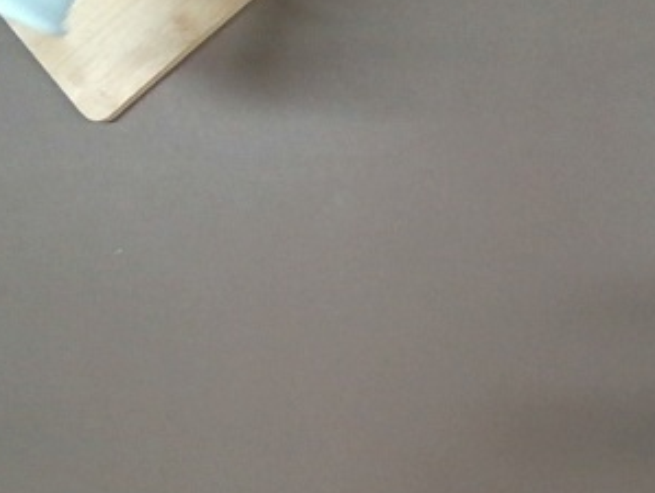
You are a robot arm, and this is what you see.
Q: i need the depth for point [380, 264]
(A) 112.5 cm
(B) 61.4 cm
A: B
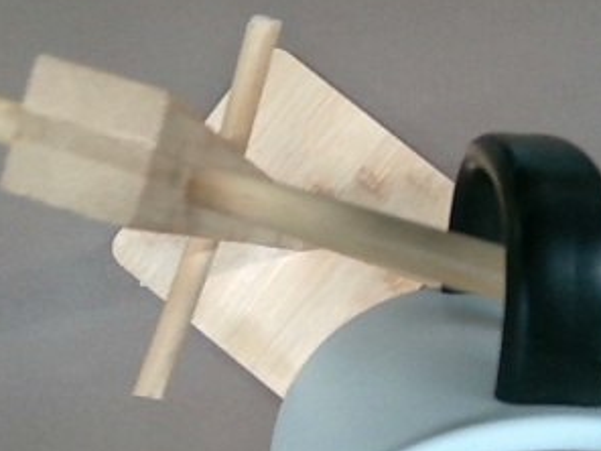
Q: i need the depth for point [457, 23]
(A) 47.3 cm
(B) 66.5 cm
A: A
